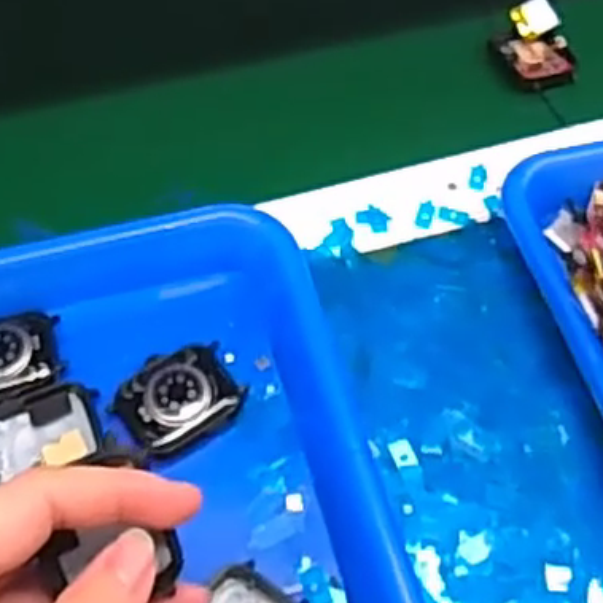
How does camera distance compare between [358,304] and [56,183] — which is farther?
[56,183]

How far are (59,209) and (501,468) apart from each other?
1.233 feet

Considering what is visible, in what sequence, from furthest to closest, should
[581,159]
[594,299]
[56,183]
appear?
[56,183] → [581,159] → [594,299]

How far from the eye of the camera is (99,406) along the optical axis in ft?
1.294

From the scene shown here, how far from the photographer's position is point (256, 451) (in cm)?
39.3

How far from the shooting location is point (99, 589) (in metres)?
0.267

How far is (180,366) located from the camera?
15.67 inches

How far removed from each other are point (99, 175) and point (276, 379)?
299 mm

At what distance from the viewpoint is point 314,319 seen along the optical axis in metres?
0.397

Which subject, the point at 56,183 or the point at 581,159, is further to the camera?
the point at 56,183

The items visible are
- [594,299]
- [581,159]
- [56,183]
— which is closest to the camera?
[594,299]

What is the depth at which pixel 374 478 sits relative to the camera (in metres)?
0.365

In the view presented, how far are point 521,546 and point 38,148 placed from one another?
41.2 cm

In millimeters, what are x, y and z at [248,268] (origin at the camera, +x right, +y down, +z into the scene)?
(-22, -15, 418)

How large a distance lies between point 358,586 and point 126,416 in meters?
0.107

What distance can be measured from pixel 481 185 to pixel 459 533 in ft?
0.553

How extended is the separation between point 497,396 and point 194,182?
0.318m

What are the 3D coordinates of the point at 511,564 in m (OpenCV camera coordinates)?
(0.075, 0.091, 0.372)

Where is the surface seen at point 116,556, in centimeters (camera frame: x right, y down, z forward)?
(-4.8, 6.5, 27.5)

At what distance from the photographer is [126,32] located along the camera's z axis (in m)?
1.115

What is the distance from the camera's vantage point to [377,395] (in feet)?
1.322

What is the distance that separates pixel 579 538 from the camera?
382 mm
